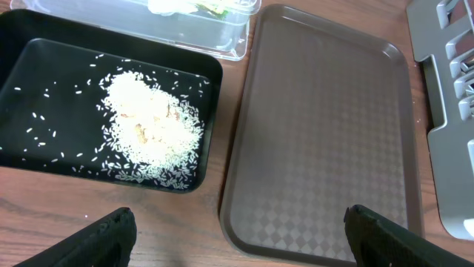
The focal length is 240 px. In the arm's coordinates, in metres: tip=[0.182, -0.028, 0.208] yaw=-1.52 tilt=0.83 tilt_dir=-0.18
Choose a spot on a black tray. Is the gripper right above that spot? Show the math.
Black tray: at (52, 47)
Going straight down, the gripper lands at: (194, 220)
Error right in the picture ≈ -0.204 m
Error up in the picture ≈ 0.216 m
Picture right, in the arm's axes = (cos(yaw), sin(yaw)) = (cos(-1.52), sin(-1.52)) = (0.051, -0.999)
Picture up, in the arm's axes = (-sin(yaw), cos(yaw)) = (0.999, 0.051)
Move = error right × picture right + error up × picture up = -0.204 × (0.051, -0.999) + 0.216 × (0.999, 0.051) = (0.205, 0.215) m
Goal = tip + move = (0.182, -0.028) + (0.205, 0.215) = (0.387, 0.187) m
Distance to move = √(0.205² + 0.215²) = 0.297 m
Lined up (within 0.02 m)? 0.297 ≥ 0.02, so no
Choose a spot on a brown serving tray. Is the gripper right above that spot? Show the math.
Brown serving tray: at (323, 159)
Going straight down, the gripper lands at: (194, 220)
Error right in the picture ≈ 0.186 m
Error up in the picture ≈ 0.086 m
Picture right, in the arm's axes = (cos(yaw), sin(yaw)) = (cos(-1.52), sin(-1.52)) = (0.051, -0.999)
Picture up, in the arm's axes = (-sin(yaw), cos(yaw)) = (0.999, 0.051)
Move = error right × picture right + error up × picture up = 0.186 × (0.051, -0.999) + 0.086 × (0.999, 0.051) = (0.095, -0.181) m
Goal = tip + move = (0.182, -0.028) + (0.095, -0.181) = (0.277, -0.209) m
Distance to move = √(0.095² + (-0.181)²) = 0.204 m
Lined up (within 0.02 m)? 0.204 ≥ 0.02, so no
